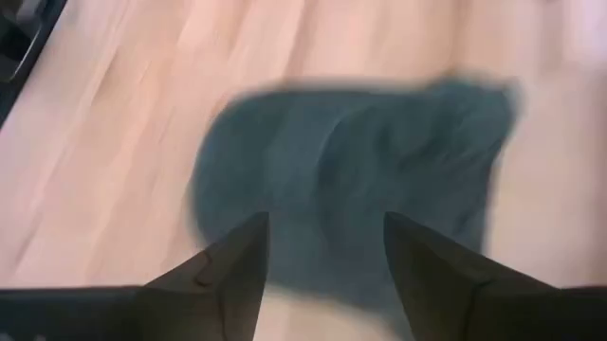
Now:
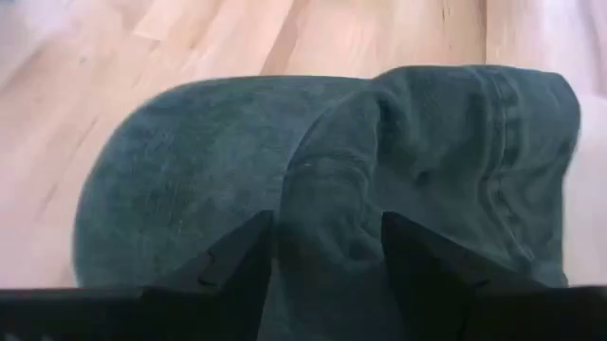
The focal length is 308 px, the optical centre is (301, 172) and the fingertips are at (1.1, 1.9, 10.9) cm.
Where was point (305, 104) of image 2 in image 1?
[324, 114]
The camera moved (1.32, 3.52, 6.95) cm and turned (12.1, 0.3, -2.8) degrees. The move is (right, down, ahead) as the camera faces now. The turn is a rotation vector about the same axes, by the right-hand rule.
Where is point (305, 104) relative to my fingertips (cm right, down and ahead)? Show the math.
Match in image 1: (324, 114)
Lens distortion: small
Without the rotation = (324, 114) rotated by (-12.1, -0.3, 2.8) degrees = (323, 181)
Disparity in y = 181 - 104 = 77 px
Pixels from centre = 181 - 172 = 9 px
Depth = (focal length * move down - pixels from centre * move ahead) / disparity = (308 * 3.52 - 9 * 6.95) / 77 = (1084.16 - 62.55) / 77 = 1021.61 / 77 = 13.3 cm
Right of the camera = (x - centre x) * depth / focal length = (305 - 301) * 13.3 / 308 = 0.2 cm
Down from the camera = (y - centre y) * depth / focal length = (104 - 172) * 13.3 / 308 = -2.9 cm
From the fingertips = (right, down, depth) - fingertips = (0.2, -2.9, 13.3) - (1.1, 1.9, 10.9) = (-0.9, -4.8, 2.4) cm
Between the fingers? no
